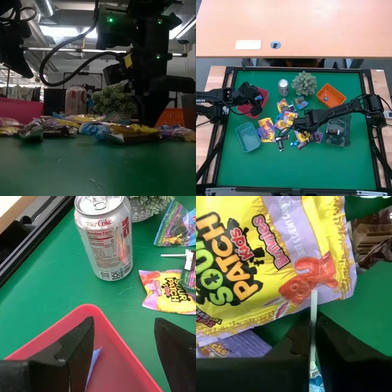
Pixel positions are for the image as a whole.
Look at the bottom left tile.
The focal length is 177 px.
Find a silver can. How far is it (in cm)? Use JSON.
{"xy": [103, 236], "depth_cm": 19.2}
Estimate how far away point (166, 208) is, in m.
0.333
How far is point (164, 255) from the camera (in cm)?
28.4
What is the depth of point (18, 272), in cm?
32.4
